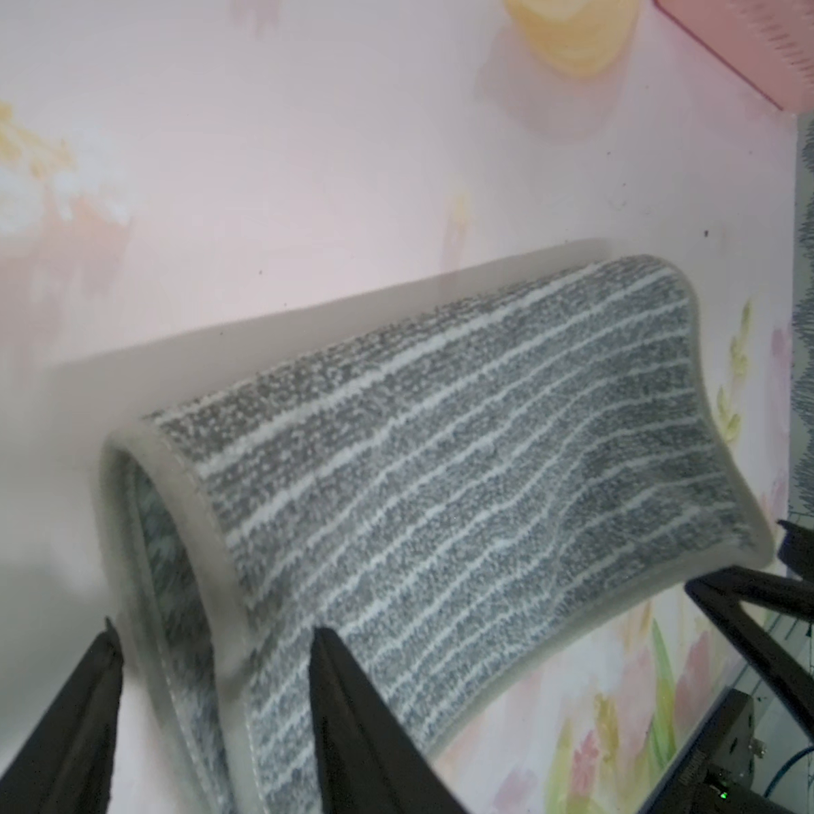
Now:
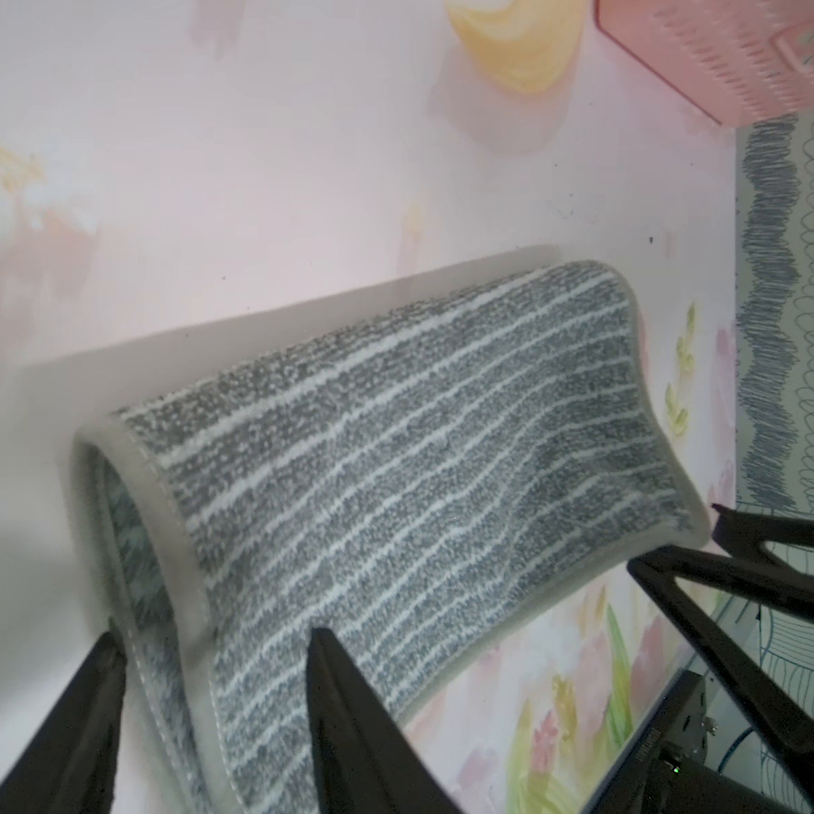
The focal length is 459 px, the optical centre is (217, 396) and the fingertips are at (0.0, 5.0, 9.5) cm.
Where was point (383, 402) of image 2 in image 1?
[430, 406]
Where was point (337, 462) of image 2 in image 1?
[381, 471]
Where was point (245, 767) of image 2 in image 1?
[279, 792]
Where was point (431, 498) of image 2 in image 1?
[476, 508]
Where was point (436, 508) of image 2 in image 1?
[481, 519]
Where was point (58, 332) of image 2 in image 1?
[87, 329]
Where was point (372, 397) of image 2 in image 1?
[419, 401]
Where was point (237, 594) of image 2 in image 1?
[276, 613]
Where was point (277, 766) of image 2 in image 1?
[311, 791]
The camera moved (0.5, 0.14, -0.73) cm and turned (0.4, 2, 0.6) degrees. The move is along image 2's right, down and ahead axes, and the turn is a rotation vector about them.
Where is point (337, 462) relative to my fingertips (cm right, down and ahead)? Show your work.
Same point in image 1: (381, 471)
Lens distortion: small
Corrected for the turn = (381, 471) rotated by (-0.4, -2, -0.6) degrees = (364, 472)
Parallax in x = 364 - 337 = 27 px
Pixels from centre = 364 - 217 = 147 px
Depth = (focal length * move right - pixels from centre * move ahead) / parallax = (459 * 0.5 - 147 * (-0.73)) / 27 = (229.5 - (-107.31)) / 27 = 336.81 / 27 = 12.5 cm
Right of the camera = (x - centre x) * depth / focal length = (337 - 217) * 12.5 / 459 = 3.3 cm
Down from the camera = (y - centre y) * depth / focal length = (462 - 396) * 12.5 / 459 = 1.8 cm
From the fingertips = (right, down, depth) - fingertips = (3.3, 1.8, 12.5) - (0.0, 5.0, 9.5) = (3.3, -3.2, 3.0) cm
Between the fingers? no
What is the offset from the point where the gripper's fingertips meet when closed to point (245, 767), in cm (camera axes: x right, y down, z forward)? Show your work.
Same point in image 1: (279, 792)
Lens distortion: small
Corrected for the turn = (279, 792) rotated by (-0.4, -2, -0.6) degrees = (267, 795)
Parallax in y = 795 - 767 = 28 px
Pixels from centre = 795 - 396 = 399 px
Depth = (focal length * move down - pixels from centre * move ahead) / parallax = (459 * 0.14 - 399 * (-0.73)) / 28 = (64.26 - (-291.27)) / 28 = 355.53 / 28 = 12.7 cm
Right of the camera ~ 0.8 cm
Down from the camera ~ 9.6 cm
From the fingertips = (right, down, depth) - fingertips = (0.8, 9.6, 12.7) - (0.0, 5.0, 9.5) = (0.8, 4.6, 3.2) cm
Between the fingers? no
